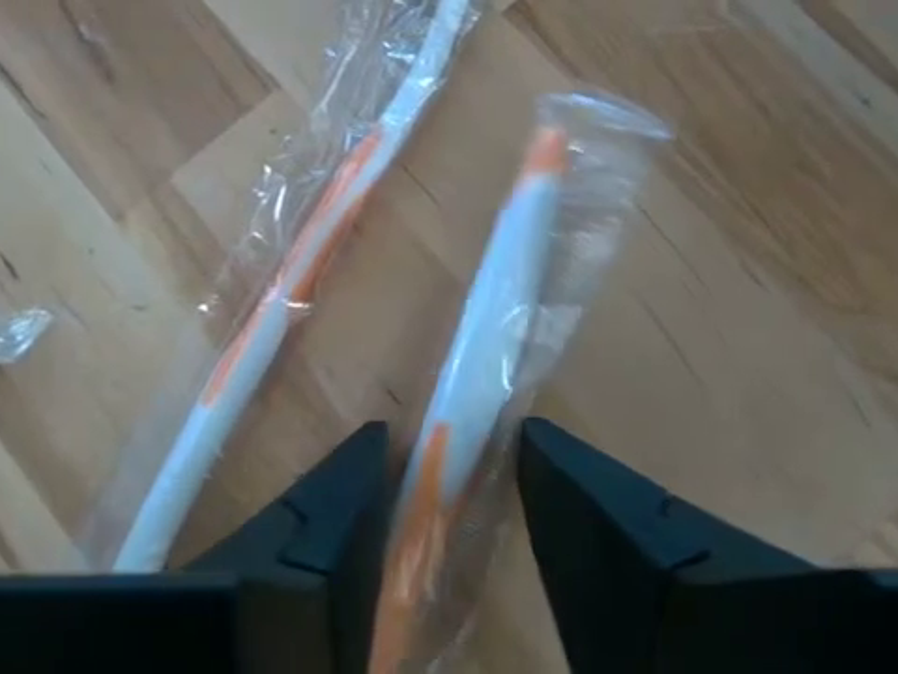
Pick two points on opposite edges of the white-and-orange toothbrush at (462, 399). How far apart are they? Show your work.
Real size ≈ 1.3 cm
Opposite edges: (434, 389), (499, 413)
Size in the image = sqrt((499 - 434)^2 + (413 - 389)^2) = 69 px
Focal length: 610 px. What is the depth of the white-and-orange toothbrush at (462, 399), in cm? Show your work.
Depth = focal length * real size / size in the image = 610 * 1.3 / 69 = 11.5 cm
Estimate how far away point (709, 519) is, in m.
0.068
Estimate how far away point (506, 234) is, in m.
0.112
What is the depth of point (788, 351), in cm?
10.8
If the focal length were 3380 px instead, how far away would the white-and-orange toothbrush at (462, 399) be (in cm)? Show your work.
Depth = focal length * real size / size in the image = 3380 * 1.3 / 69 = 63.7 cm
